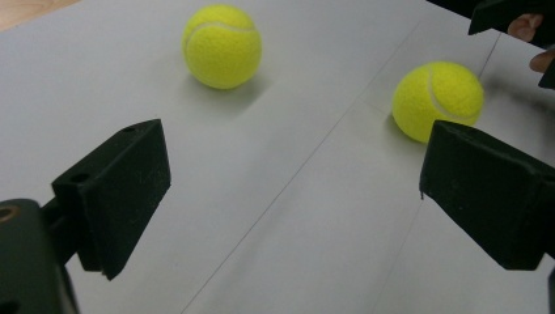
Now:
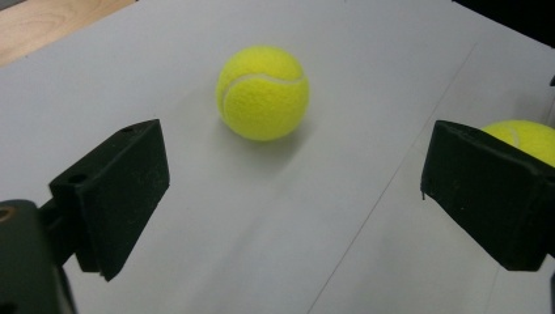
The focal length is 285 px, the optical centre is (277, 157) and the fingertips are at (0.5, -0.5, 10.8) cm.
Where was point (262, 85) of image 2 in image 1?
[217, 30]
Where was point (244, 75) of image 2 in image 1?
[202, 23]
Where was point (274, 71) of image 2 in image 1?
[227, 19]
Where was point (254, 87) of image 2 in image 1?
[210, 32]
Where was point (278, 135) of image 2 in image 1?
[237, 82]
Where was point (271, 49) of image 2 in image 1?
[226, 5]
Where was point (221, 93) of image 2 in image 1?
[185, 42]
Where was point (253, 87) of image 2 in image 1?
[209, 32]
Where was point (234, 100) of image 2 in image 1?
[195, 45]
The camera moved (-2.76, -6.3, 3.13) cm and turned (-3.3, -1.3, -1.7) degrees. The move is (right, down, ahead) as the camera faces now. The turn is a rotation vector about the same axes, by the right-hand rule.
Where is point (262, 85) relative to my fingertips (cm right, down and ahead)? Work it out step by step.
Match in image 1: (217, 30)
Lens distortion: small
Without the rotation = (217, 30) rotated by (3.3, 1.3, 1.7) degrees = (226, 9)
Parallax in y = 9 − 85 = -76 px
Pixels from centre = 9 − 157 = -148 px
Depth = (focal length × move down − pixels from centre × move ahead) / parallax = (285 × (-6.3) − (-148) × 3.13) / (-76) = (-1795.5 − (-463.24)) / (-76) = -1332.26 / (-76) = 17.5 cm
Right of the camera = (x − centre x) × depth / focal length = (262 − 277) × 17.5 / 285 = -0.9 cm
Down from the camera = (y − centre y) × depth / focal length = (85 − 157) × 17.5 / 285 = -4.4 cm
From the fingertips = (right, down, depth) − fingertips = (-0.9, -4.4, 17.5) − (0.5, -0.5, 10.8) = (-1.4, -3.9, 6.7) cm
Would the fingertips close on that exact spot? no
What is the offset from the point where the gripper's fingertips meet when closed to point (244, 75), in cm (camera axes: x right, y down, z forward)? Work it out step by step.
Match in image 1: (202, 23)
Lens distortion: small
Without the rotation = (202, 23) rotated by (3.3, 1.3, 1.7) degrees = (211, 1)
Parallax in y = 1 − 75 = -74 px
Pixels from centre = 1 − 157 = -156 px
Depth = (focal length × move down − pixels from centre × move ahead) / parallax = (285 × (-6.3) − (-156) × 3.13) / (-74) = (-1795.5 − (-488.28)) / (-74) = -1307.22 / (-74) = 17.7 cm
Right of the camera = (x − centre x) × depth / focal length = (244 − 277) × 17.7 / 285 = -2.0 cm
Down from the camera = (y − centre y) × depth / focal length = (75 − 157) × 17.7 / 285 = -5.1 cm
From the fingertips = (right, down, depth) − fingertips = (-2.0, -5.1, 17.7) − (0.5, -0.5, 10.8) = (-2.5, -4.6, 6.9) cm
Would the fingertips close on that exact spot? no
